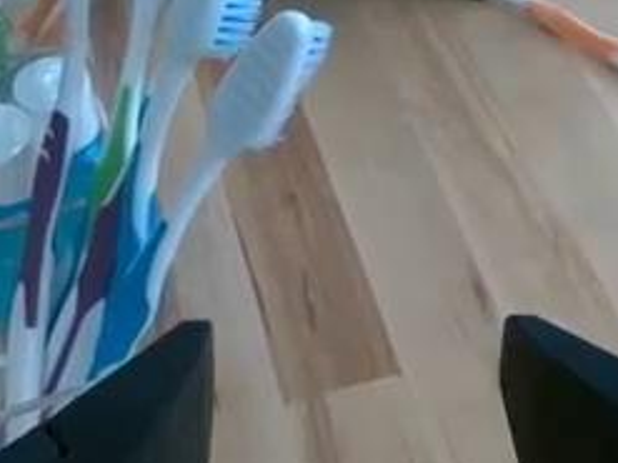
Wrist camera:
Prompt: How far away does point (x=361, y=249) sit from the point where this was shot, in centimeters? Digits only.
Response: 32.0

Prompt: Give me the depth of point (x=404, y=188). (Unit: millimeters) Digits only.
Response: 338

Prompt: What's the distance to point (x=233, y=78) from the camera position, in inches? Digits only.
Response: 6.1

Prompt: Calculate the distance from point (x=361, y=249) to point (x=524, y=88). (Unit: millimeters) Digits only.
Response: 120

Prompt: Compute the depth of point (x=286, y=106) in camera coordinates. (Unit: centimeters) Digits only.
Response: 15.3

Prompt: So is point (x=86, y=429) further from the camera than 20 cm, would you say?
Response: no

